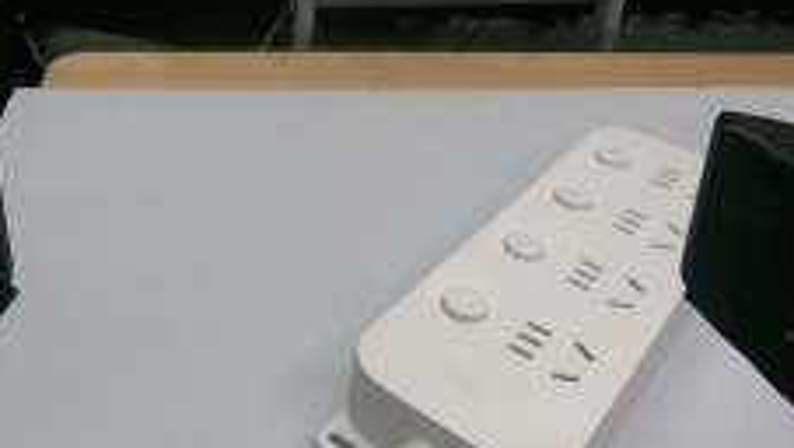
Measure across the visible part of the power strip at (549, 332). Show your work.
Actual size ≈ 7.0 cm
Edge pixels: (438, 268), (637, 384)
Size in pixels = √((637 − 438)² + (384 − 268)²) = 230 px
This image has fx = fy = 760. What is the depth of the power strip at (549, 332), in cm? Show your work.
Depth = focal length × actual size ÷ size in pixels = 760 × 7.0 ÷ 230 = 23.1 cm
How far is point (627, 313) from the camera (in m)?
0.244
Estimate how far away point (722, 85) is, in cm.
51.5
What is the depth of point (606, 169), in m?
0.320
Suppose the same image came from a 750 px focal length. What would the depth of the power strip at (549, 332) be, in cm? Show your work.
Depth = focal length × actual size ÷ size in pixels = 750 × 7.0 ÷ 230 = 22.8 cm
